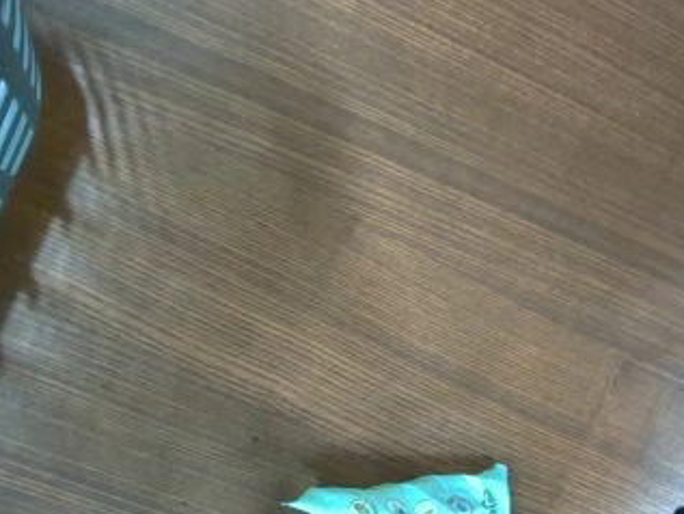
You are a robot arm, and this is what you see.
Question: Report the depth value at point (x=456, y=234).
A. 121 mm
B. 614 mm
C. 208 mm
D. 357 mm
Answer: D.

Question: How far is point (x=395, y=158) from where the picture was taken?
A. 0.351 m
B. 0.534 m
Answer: A.

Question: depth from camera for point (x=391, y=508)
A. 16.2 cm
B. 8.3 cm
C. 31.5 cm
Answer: C.

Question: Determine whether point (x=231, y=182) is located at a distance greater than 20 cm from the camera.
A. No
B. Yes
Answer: B.

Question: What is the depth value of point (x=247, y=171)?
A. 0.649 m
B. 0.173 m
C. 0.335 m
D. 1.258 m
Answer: C.

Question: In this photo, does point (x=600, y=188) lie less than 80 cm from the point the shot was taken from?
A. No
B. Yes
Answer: B.

